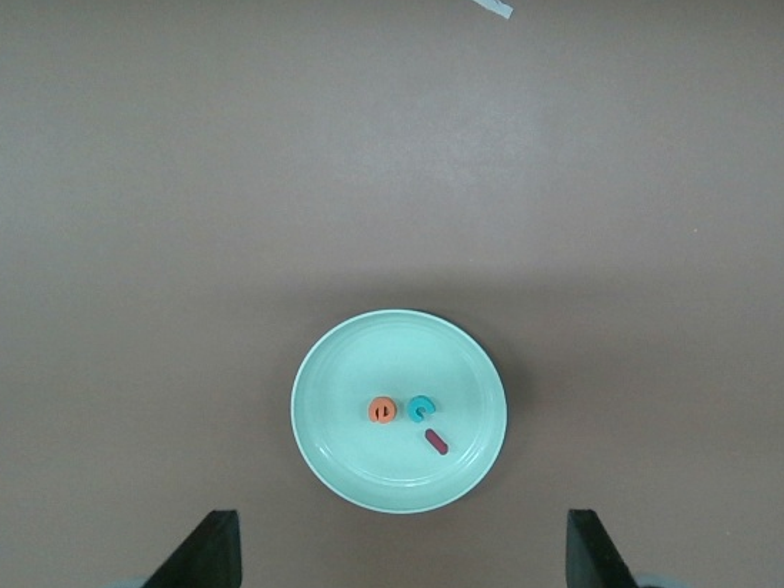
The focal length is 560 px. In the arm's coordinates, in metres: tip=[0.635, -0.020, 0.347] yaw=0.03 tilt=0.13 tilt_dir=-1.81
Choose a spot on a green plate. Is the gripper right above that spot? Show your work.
Green plate: pixel (399, 356)
Where the gripper would land: (442, 298)
Offset right in the image ≈ -0.041 m
Offset up in the image ≈ -0.053 m
Image right, in the arm's axes = (cos(yaw), sin(yaw)) = (cos(0.03), sin(0.03)) = (1.000, 0.030)
Image up, in the arm's axes = (-sin(yaw), cos(yaw)) = (-0.030, 1.000)
Move = offset right × image right + offset up × image up = -0.041 × (1.000, 0.030) + (-0.053) × (-0.030, 1.000) = (-0.039, -0.054) m
Target = tip + move = (0.635, -0.020) + (-0.039, -0.054) = (0.596, -0.074) m
Length of the move = √((-0.039)² + (-0.054)²) = 0.067 m
Lined up (within 0.02 m)? 0.067 ≥ 0.02, so no
